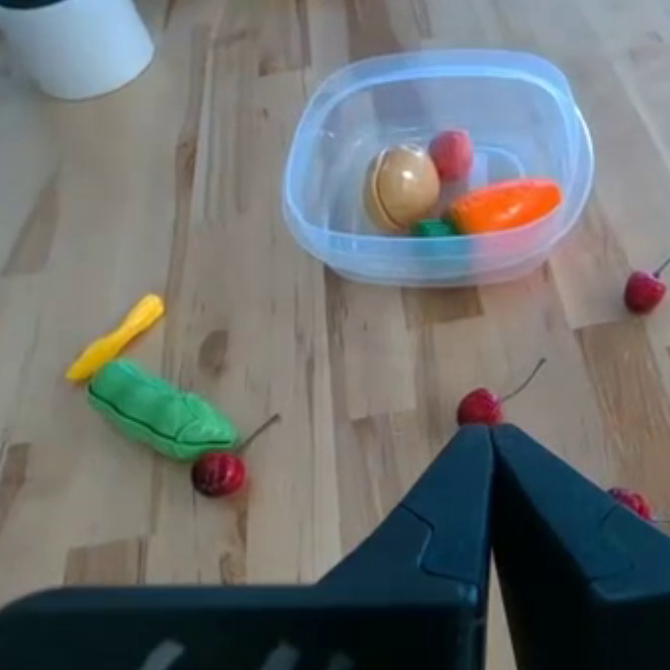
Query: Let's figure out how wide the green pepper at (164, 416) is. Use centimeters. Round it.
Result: The true width of the green pepper at (164, 416) is 3 cm.
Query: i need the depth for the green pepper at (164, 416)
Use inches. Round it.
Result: The depth of the green pepper at (164, 416) is 12 in.
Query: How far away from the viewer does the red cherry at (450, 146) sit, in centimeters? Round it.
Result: The red cherry at (450, 146) sits 39 cm from the camera.
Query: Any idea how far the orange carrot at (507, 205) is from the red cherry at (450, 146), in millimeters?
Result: Going straight from the orange carrot at (507, 205) to the red cherry at (450, 146) covers 63 mm.
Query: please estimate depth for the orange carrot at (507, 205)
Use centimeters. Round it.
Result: From the lens, the orange carrot at (507, 205) is about 36 cm away.
